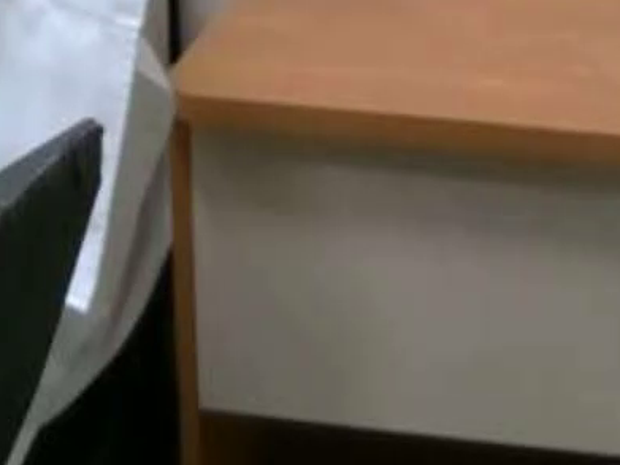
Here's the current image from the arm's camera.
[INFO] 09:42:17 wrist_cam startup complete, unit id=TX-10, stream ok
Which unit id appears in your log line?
TX-10
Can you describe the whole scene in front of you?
A piece of furniture with an orange-brown wood-look top and a pale grey front panel fills most of the view. On the left there is some draped or folded white material, with a dark, angular object in front of it. The image is rather blurry, and the area below the panel is dark.
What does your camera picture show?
It shows a blurry close view of a wood-topped piece of furniture with a pale front panel, beside some white material and a dark angular object.
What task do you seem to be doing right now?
No clear task is visible, as I'm not holding anything in view and just have a piece of furniture in front of me.
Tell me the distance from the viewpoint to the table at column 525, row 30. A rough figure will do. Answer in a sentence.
The camera is 51cm from the table at column 525, row 30.
